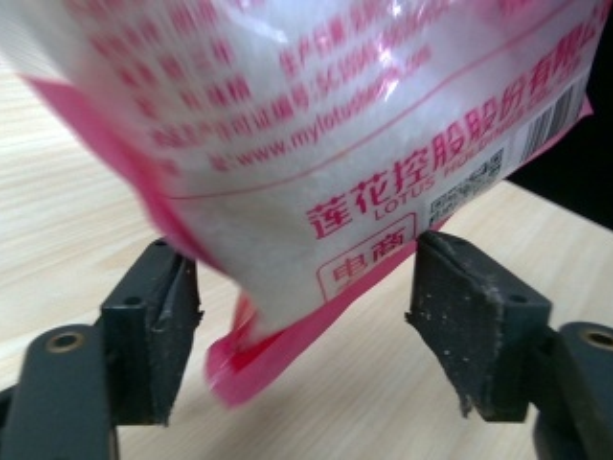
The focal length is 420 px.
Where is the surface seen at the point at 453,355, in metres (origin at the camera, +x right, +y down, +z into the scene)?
(0.030, 0.026, 0.089)

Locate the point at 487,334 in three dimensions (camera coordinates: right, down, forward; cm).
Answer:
(3.2, 1.9, 7.7)

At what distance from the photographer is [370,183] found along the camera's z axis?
9.3 cm

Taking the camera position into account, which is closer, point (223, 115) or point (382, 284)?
point (223, 115)

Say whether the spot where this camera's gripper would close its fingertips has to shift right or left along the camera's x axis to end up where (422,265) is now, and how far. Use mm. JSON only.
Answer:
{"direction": "right", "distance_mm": 26}

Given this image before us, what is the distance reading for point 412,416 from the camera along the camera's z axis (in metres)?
0.150

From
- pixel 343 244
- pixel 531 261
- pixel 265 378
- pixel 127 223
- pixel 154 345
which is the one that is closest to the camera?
pixel 154 345

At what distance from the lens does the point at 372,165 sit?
9.0 cm

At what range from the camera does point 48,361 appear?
0.058m

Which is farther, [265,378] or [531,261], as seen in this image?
[531,261]

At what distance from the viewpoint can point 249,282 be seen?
81 millimetres

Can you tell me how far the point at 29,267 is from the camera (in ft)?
0.520

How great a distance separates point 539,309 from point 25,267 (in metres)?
0.174

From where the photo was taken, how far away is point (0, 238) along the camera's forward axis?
166 mm

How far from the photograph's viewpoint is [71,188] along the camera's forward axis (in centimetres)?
20.3

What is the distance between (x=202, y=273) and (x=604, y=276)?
23.2 cm

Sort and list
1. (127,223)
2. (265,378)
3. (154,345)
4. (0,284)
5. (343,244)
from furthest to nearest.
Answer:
(127,223), (0,284), (265,378), (343,244), (154,345)

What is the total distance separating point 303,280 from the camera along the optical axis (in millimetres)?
84

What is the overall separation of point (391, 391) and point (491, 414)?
80 millimetres

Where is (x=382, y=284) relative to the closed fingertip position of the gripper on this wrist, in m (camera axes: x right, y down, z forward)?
(0.035, 0.019, 0.089)

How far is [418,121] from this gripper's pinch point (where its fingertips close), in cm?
4.5

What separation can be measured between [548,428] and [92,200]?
0.661 ft

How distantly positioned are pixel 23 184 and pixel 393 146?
0.193 m

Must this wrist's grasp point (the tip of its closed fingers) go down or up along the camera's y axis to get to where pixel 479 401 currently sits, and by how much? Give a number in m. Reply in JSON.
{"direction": "down", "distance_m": 0.025}

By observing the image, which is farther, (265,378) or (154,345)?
(265,378)

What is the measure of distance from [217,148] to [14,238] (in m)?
0.143

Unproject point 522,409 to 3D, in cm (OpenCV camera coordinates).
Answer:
(3.9, 3.3, 7.9)
